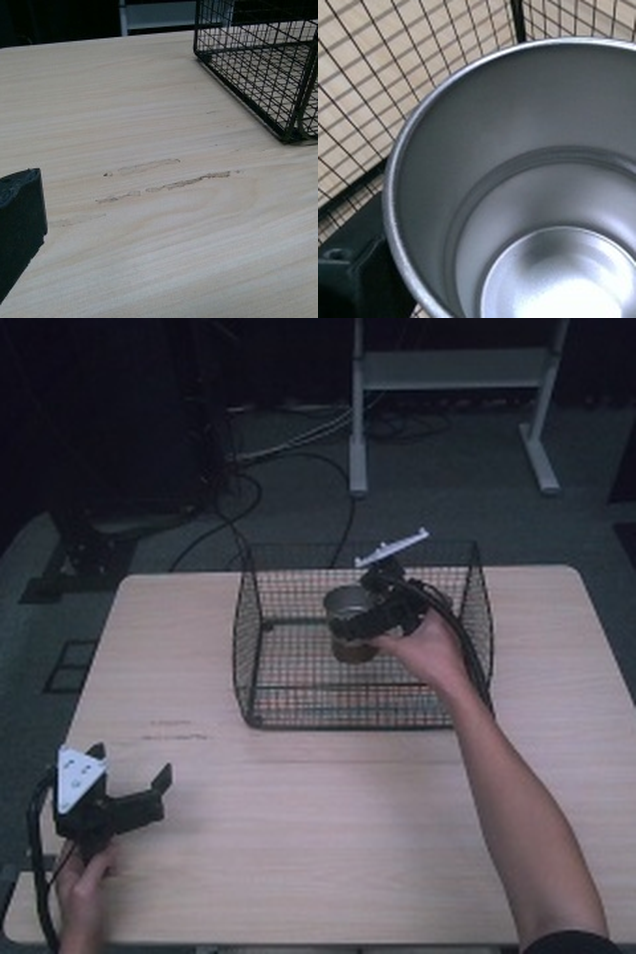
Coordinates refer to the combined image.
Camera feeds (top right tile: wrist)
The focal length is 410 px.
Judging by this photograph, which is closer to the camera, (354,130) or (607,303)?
(607,303)

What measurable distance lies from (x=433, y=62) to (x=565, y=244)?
0.739 feet

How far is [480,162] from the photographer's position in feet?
0.330

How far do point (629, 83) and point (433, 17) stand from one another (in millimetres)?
282

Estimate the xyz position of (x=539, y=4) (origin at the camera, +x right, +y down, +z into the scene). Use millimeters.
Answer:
(52, -126, 332)

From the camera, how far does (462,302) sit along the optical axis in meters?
0.102

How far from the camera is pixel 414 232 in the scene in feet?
0.257

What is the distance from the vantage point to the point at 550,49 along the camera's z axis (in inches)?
3.44

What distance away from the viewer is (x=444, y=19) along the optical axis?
1.125ft

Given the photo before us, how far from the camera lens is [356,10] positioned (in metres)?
0.370

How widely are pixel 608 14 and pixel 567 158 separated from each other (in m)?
0.243

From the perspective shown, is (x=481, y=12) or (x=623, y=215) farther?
(x=481, y=12)

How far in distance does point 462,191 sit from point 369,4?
0.316 meters

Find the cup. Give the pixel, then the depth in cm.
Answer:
(592, 221), 12.3 cm

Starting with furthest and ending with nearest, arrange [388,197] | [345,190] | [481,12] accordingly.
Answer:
[481,12] → [345,190] → [388,197]

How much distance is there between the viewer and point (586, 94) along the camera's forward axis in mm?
95

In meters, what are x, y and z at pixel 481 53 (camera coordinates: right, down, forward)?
(0.005, -0.080, 0.314)

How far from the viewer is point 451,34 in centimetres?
33.2
